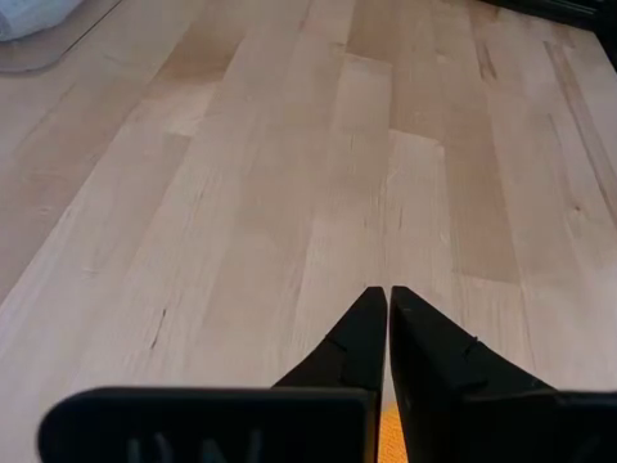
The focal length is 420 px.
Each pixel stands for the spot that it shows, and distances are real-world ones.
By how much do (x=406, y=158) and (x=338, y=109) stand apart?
0.072 m

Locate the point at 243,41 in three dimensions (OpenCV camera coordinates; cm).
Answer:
(-5.8, -17.2, 38.5)

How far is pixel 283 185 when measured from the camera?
28.8cm

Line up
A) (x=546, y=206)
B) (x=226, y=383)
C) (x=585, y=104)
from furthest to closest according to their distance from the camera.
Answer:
(x=585, y=104)
(x=546, y=206)
(x=226, y=383)

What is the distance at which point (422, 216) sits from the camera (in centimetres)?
28.9

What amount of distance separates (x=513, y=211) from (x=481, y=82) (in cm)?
17.2

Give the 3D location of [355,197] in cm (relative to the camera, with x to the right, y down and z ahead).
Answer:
(3.4, -2.4, 29.1)

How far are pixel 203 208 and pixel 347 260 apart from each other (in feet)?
0.314

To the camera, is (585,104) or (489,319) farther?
(585,104)

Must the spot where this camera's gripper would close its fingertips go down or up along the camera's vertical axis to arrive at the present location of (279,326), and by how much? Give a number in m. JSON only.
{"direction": "down", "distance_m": 0.031}

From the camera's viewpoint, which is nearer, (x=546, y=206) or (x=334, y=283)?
(x=334, y=283)

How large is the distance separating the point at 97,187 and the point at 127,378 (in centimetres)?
12.4

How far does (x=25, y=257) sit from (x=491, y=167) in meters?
0.323

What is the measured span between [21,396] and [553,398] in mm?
225

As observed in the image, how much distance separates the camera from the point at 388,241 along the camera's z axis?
0.892ft

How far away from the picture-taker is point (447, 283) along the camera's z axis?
25.8cm

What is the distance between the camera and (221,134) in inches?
12.22

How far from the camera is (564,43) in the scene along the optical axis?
500 millimetres

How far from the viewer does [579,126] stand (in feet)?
1.278

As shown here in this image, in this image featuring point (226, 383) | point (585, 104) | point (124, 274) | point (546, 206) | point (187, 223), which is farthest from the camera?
point (585, 104)

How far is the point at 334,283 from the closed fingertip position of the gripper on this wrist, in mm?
141

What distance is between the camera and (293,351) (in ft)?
0.721

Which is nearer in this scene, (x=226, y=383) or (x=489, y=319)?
(x=226, y=383)

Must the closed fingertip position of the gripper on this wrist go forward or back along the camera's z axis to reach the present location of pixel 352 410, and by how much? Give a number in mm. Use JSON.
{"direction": "back", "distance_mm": 74}

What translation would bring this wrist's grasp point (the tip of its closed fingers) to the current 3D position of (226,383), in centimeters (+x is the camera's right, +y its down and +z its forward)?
(-6.1, 5.4, 9.8)

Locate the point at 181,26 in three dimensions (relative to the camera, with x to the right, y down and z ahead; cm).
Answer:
(-11.2, -18.4, 38.5)

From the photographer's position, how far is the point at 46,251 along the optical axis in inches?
9.35
